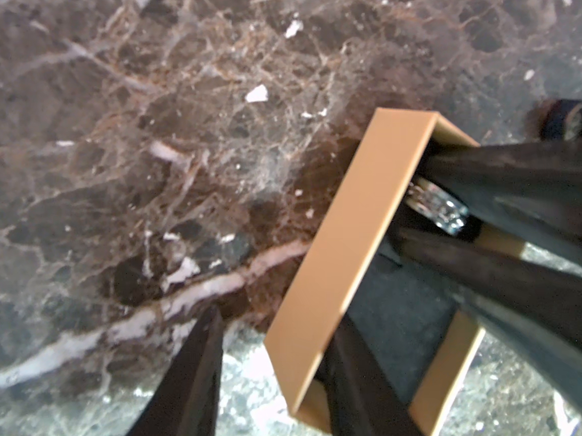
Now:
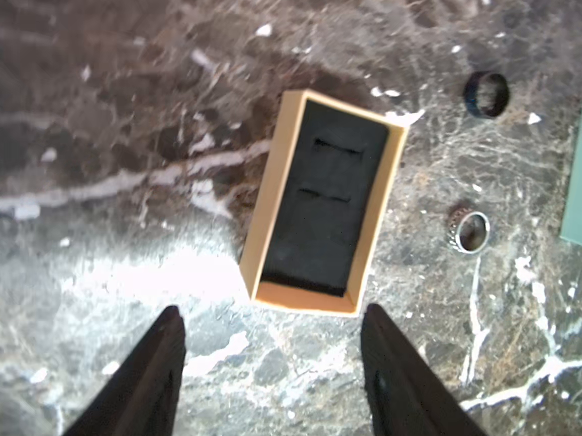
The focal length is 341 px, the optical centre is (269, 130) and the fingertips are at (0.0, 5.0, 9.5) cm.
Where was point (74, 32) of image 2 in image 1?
out of view
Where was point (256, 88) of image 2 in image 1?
[253, 179]
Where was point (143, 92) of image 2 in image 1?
[81, 218]
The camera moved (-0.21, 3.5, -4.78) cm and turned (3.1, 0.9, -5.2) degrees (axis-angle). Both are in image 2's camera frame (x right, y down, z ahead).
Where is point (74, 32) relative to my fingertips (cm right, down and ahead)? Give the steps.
In image 1: out of view, so can't triangulate
Depth ≈ 12.5 cm
Right of the camera ≈ -7.1 cm
Down from the camera ≈ -3.4 cm
Offset = (right, down, depth) - fingertips = (-7.1, -3.4, 12.5) - (0.0, 5.0, 9.5) = (-7.1, -8.4, 3.0) cm
If I closed now, would that point be between the fingertips? no
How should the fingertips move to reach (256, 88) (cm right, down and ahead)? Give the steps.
In image 1: (253, 179)
Lens distortion: small
With the camera's turn undone = (253, 179) rotated by (-3.1, -0.9, 5.2) degrees = (242, 196)
Parallax in y = 196 - 88 = 108 px
Pixels from centre = 196 - 130 = 66 px
Depth = (focal length · move down - pixels from centre · move ahead) / parallax = (341 · 3.5 - 66 · (-4.78)) / 108 = (1193.5 - (-315.48)) / 108 = 1508.98 / 108 = 14.0 cm
Right of the camera = (x - centre x) · depth / focal length = (256 - 269) · 14.0 / 341 = -0.5 cm
Down from the camera = (y - centre y) · depth / focal length = (88 - 130) · 14.0 / 341 = -1.7 cm
Offset = (right, down, depth) - fingertips = (-0.5, -1.7, 14.0) - (0.0, 5.0, 9.5) = (-0.5, -6.7, 4.5) cm
If I closed now, would that point be between the fingertips? no
